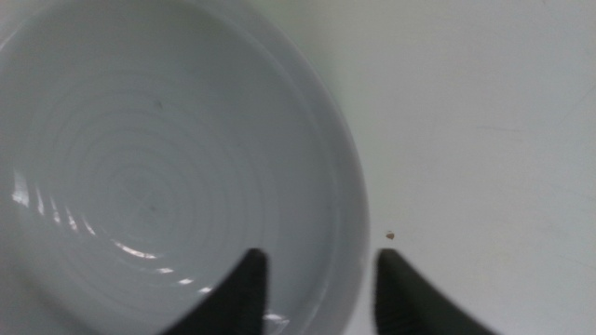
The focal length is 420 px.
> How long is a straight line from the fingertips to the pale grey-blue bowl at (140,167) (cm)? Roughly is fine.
9 cm away.
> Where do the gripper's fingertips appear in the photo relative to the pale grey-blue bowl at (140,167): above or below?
The gripper's fingertips appear below the pale grey-blue bowl at (140,167) in the photo.
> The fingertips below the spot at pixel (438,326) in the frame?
No.
